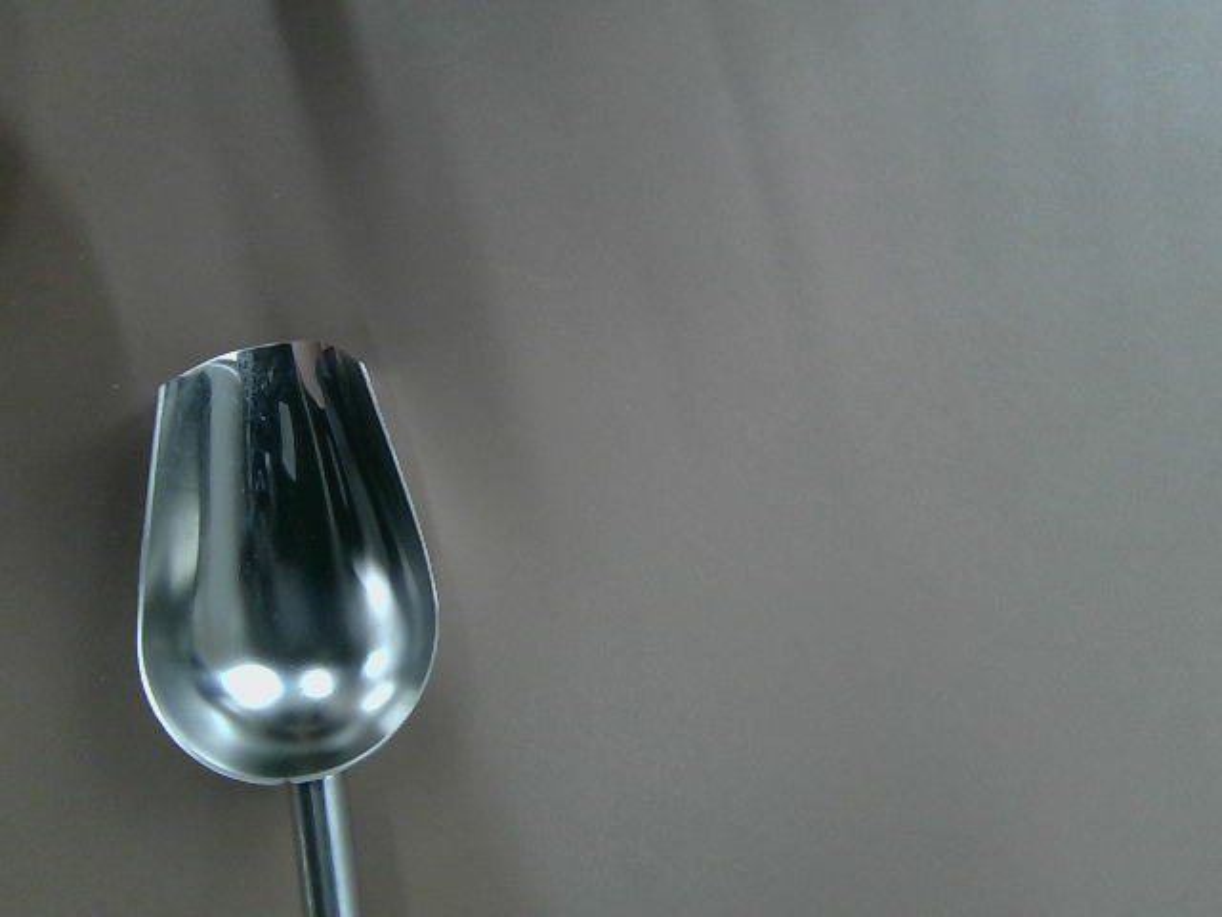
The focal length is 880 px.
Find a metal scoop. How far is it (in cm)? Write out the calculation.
Location: (289, 575)
Edge pixels: (138, 629), (436, 629)
Size in pixels = 436 − 138 = 298 px
Physical size ≈ 9.7 cm
Distance from the camera = focal length × physical size / size in pixels = 880 × 9.7 / 298 = 28.6 cm
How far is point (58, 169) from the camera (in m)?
0.317
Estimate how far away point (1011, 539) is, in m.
0.347
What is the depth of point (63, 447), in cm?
32.3
